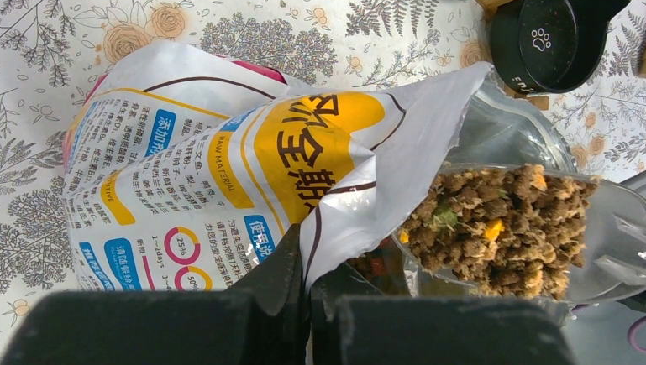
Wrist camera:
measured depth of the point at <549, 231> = 149 mm.
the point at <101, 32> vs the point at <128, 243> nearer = The point at <128, 243>.
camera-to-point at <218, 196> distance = 152 mm.
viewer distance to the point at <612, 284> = 175 mm.
